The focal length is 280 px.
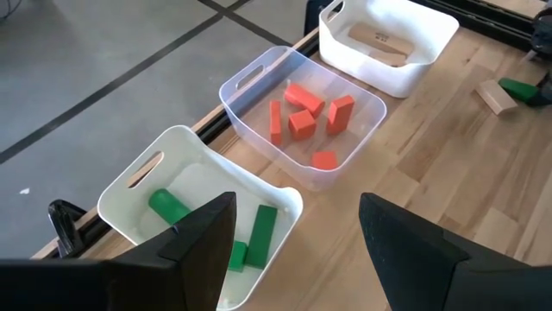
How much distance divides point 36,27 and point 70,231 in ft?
8.382

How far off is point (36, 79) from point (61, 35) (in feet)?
1.441

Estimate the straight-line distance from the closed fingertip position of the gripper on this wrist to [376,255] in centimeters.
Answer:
3.1

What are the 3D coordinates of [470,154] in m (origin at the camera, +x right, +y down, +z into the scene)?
(0.287, -0.005, 0.413)

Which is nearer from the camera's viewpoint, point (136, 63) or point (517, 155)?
point (517, 155)

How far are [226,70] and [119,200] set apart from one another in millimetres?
1596

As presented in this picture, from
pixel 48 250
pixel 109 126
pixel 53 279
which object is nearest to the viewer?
pixel 53 279

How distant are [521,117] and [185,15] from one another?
7.374ft

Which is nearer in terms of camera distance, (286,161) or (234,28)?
(286,161)

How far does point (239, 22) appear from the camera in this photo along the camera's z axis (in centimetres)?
204.6

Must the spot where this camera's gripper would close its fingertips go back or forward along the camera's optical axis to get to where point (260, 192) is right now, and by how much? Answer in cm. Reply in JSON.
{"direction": "forward", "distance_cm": 25.7}

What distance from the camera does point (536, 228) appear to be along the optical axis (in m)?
0.354

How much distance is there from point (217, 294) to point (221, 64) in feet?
6.201

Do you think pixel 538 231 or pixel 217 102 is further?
pixel 217 102

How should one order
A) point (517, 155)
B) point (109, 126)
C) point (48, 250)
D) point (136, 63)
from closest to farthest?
point (48, 250)
point (517, 155)
point (109, 126)
point (136, 63)

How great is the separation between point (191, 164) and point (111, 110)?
1526 millimetres

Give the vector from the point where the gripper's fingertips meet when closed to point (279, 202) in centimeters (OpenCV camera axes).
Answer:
(-0.9, 3.7, 24.5)

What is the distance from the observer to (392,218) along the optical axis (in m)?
0.084

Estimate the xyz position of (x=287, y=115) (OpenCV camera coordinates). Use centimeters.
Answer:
(1.5, -6.9, 45.4)

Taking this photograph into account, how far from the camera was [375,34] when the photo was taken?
53.5cm

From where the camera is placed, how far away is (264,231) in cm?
34.3

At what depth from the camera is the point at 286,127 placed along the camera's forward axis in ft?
1.455

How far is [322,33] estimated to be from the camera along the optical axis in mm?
478

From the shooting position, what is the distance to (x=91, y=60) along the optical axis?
1.869m

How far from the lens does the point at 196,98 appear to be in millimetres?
1670

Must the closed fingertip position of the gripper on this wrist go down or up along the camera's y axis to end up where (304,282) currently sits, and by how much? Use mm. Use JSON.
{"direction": "down", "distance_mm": 129}

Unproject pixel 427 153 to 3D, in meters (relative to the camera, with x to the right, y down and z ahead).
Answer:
(0.223, -0.007, 0.416)
